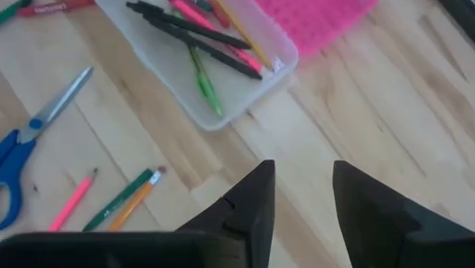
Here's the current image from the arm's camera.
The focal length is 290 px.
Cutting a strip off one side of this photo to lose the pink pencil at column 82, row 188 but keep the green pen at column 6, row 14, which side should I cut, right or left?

Right.

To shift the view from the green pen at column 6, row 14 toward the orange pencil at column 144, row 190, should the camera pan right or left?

Right.

